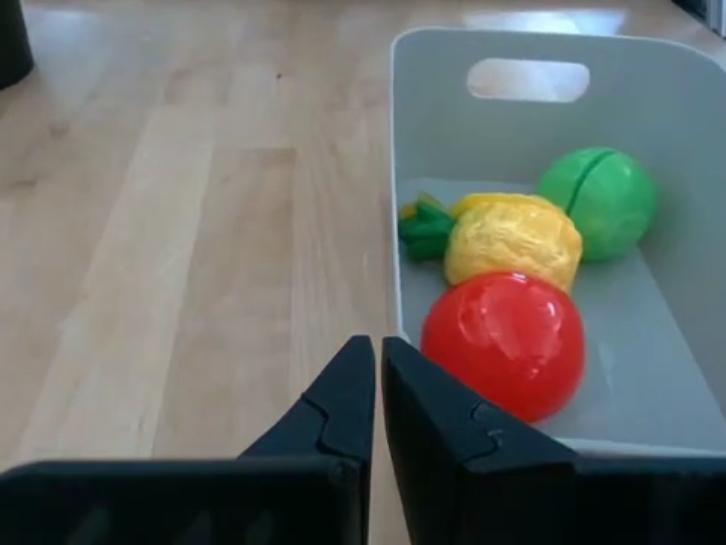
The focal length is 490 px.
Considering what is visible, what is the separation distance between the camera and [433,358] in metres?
0.163

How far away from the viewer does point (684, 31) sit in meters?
0.458

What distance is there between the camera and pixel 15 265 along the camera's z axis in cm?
21.8

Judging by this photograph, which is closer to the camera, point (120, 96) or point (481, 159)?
point (481, 159)

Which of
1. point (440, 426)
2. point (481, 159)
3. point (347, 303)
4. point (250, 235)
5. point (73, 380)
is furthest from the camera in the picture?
point (481, 159)

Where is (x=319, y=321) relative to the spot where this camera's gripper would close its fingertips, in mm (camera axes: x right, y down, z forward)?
(-23, 1, 99)

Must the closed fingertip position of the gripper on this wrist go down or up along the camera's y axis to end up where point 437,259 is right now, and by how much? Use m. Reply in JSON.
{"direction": "up", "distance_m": 0.026}

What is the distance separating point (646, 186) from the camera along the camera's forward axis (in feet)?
0.714

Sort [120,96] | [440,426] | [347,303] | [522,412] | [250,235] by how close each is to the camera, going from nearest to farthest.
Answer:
[440,426] → [522,412] → [347,303] → [250,235] → [120,96]

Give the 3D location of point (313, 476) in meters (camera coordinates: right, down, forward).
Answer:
(-0.004, 0.015, 0.035)

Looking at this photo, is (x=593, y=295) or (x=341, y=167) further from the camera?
(x=341, y=167)

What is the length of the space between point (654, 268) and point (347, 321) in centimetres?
14.6

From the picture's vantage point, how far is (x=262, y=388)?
7.27 inches

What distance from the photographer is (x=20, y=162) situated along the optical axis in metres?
0.269

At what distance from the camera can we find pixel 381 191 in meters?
0.273

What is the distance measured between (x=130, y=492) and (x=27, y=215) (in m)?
0.262

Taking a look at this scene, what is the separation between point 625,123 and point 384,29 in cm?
25.1

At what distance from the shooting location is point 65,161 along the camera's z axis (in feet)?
0.896

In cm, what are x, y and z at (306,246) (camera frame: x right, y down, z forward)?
(-2.8, -1.3, 23.9)

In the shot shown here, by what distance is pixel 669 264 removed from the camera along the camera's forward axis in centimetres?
22.6

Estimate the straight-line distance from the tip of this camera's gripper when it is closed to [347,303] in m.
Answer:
0.108

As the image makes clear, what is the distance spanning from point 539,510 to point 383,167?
0.259 meters

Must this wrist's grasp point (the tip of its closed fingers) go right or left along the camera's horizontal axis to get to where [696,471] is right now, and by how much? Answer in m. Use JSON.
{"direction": "right", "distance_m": 0.020}

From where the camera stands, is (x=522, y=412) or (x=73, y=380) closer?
(x=522, y=412)

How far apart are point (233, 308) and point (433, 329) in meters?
0.091

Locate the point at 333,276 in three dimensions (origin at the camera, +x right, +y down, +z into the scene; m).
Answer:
(-0.014, 0.002, 0.227)

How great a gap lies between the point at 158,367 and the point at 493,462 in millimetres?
162
